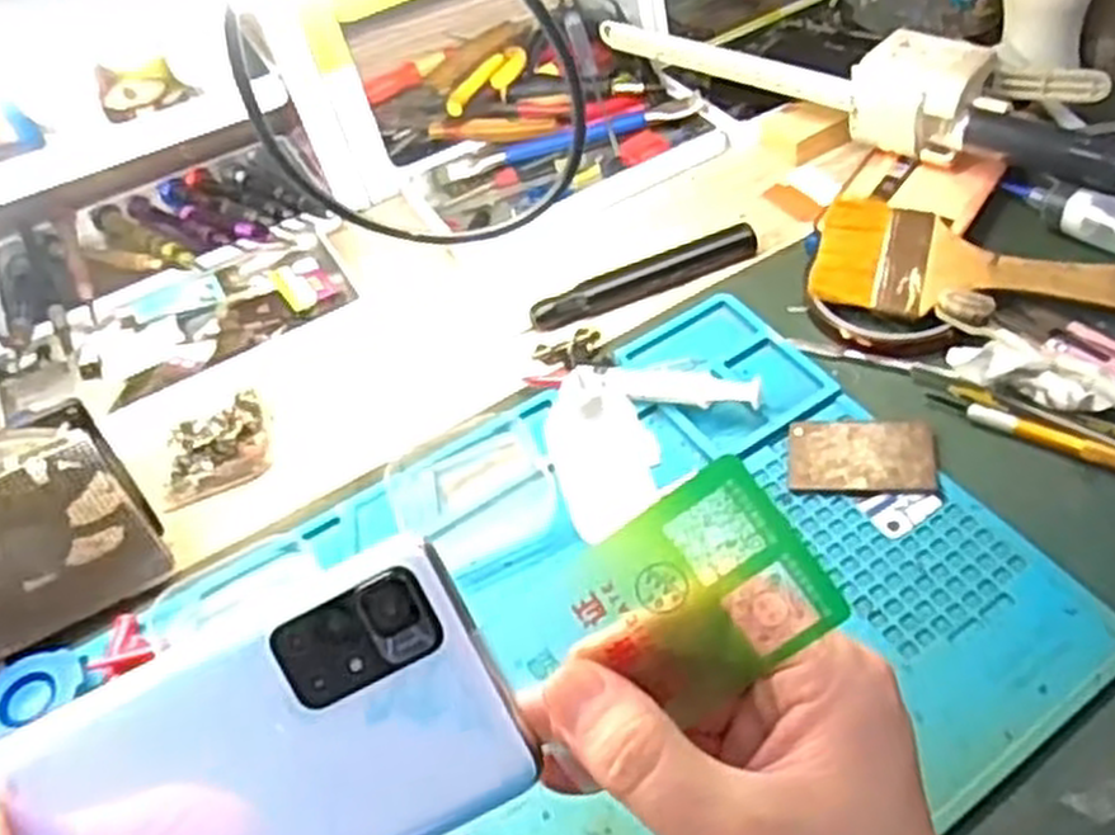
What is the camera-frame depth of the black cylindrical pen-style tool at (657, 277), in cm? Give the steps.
Edges: (529, 321), (756, 237)
True size across the line of sight ≈ 12.7 cm
Size in pixels = √((756 - 529)² + (321 - 237)²) = 242 px
Focal length ≈ 1020 px
Distance = focal length · true size / size in pixels = 1020 · 12.7 / 242 = 53.5 cm
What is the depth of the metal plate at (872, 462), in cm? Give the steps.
Edges: (787, 457), (936, 457)
True size across the line of sight ≈ 6.3 cm
Size in pixels = 936 - 787 = 149 px
Distance = focal length · true size / size in pixels = 1020 · 6.3 / 149 = 43.1 cm
